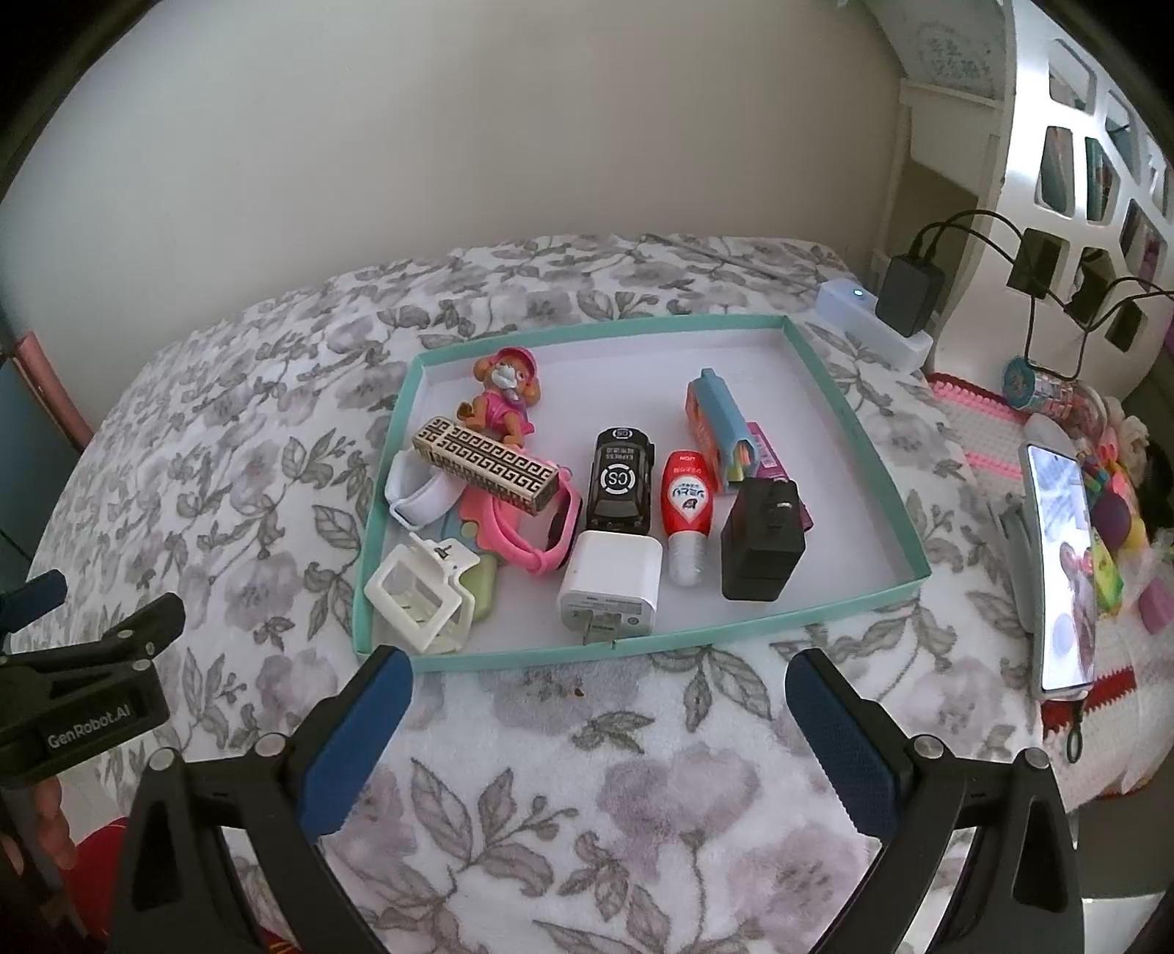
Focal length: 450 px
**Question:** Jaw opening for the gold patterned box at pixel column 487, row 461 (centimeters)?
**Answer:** It's about 2.5 centimeters across.

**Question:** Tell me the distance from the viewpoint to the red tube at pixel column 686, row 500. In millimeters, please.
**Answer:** I'd estimate 228 millimeters.

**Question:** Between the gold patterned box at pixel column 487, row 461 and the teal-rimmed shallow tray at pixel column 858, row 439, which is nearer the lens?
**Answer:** That's the gold patterned box.

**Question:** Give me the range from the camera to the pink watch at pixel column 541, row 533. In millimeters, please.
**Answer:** Roughly 245 millimeters.

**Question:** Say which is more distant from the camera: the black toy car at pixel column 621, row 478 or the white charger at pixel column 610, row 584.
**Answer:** The more distant is the black toy car.

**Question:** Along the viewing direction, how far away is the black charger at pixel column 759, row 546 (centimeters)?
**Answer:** Maybe 17.8 centimeters.

